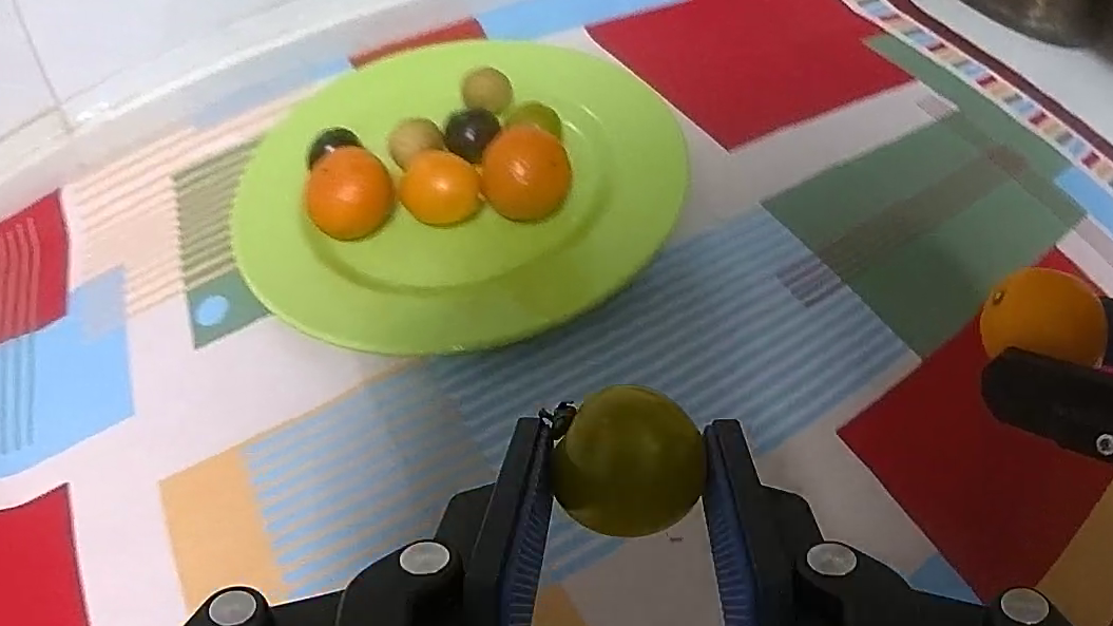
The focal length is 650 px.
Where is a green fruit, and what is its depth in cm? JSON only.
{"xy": [631, 454], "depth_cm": 10.4}
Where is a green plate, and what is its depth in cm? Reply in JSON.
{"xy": [414, 287], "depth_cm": 25.8}
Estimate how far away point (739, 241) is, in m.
0.29
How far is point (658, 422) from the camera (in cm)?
10.8
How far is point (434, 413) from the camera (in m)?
0.23
